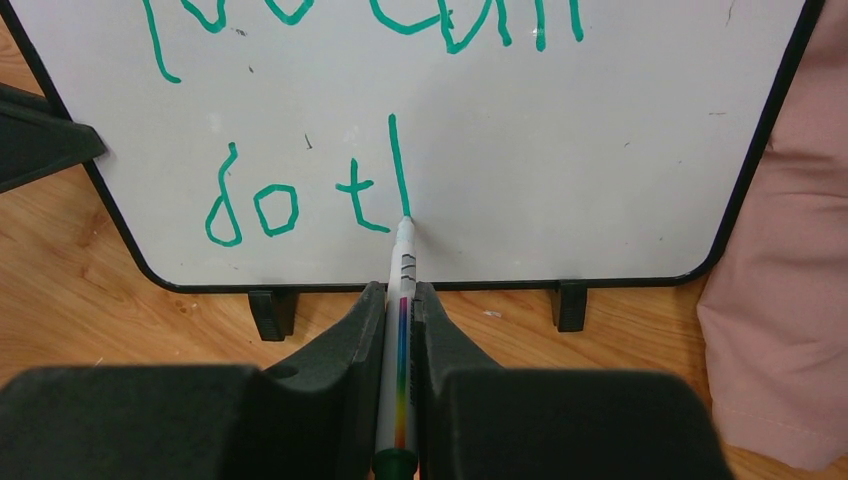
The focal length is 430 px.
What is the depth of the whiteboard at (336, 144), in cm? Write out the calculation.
True span ≈ 27.7 cm
Opposite edges: (107, 144), (749, 144)
Apparent span = 749 − 107 = 642 px
Distance from the camera = focal length × true span / apparent span = 430 × 27.7 / 642 = 18.6 cm
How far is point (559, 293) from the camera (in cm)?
22.0
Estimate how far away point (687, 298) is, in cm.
23.9
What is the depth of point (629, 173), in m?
0.184
